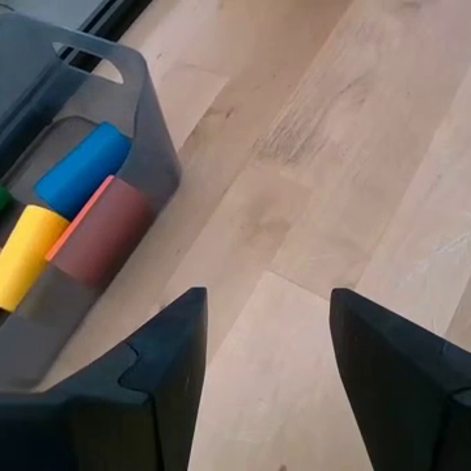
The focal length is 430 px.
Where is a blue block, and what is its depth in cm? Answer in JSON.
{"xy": [66, 187], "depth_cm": 25.1}
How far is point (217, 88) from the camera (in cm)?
30.0
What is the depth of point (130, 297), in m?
0.247
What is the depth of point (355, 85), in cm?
27.6
